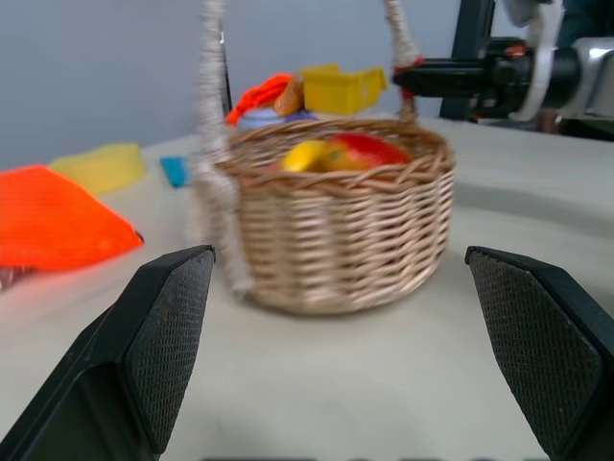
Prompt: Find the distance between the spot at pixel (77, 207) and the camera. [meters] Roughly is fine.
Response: about 0.39 m

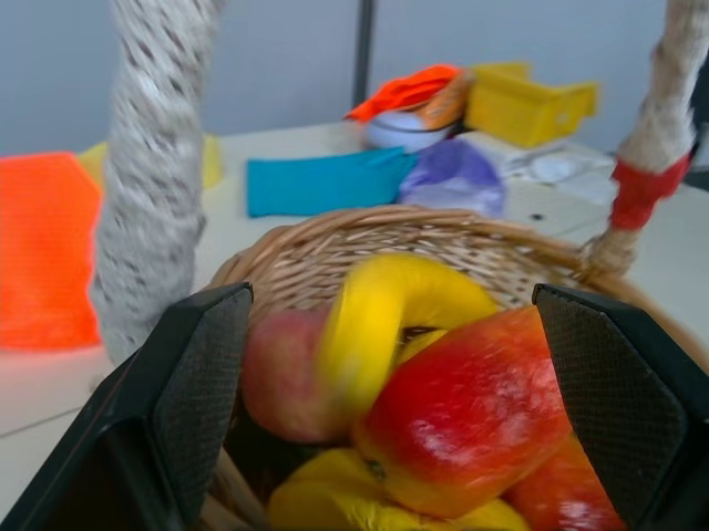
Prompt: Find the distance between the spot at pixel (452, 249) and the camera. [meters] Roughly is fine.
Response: about 0.24 m

